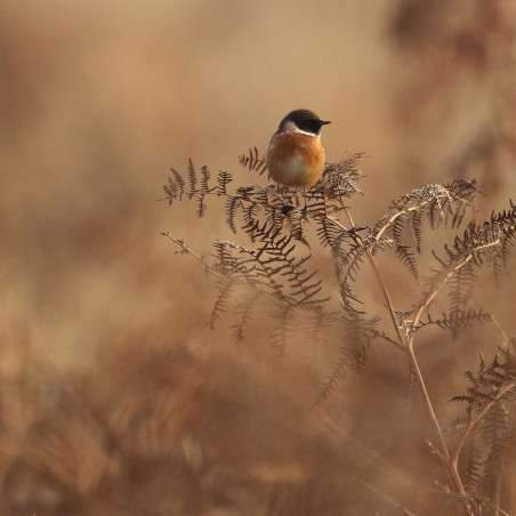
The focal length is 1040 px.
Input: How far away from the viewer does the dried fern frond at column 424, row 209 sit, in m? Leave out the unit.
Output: 0.846
